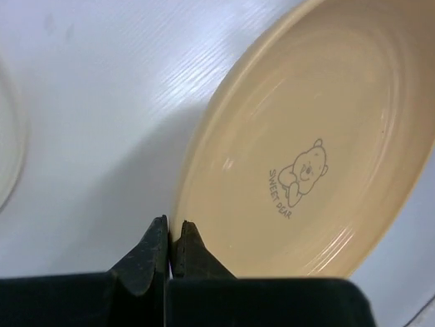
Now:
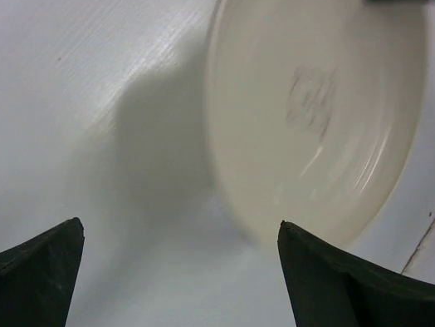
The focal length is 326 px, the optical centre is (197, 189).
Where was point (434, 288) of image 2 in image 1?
on the gripper
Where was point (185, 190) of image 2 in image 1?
hidden
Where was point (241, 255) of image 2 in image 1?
hidden
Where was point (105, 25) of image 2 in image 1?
out of view
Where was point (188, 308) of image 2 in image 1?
hidden
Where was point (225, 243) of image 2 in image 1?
hidden
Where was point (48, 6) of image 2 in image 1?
out of view
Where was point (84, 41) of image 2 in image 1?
out of view
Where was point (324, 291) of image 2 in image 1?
on the gripper
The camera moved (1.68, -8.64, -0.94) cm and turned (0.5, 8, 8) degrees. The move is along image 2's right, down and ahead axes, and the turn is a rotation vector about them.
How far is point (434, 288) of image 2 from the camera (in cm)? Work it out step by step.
In image 1: it moves with the camera, so can't triangulate
Estimated depth ≈ 7.5 cm
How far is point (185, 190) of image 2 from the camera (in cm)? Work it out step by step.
In image 1: hidden, so can't triangulate
Estimated depth ≈ 31.8 cm
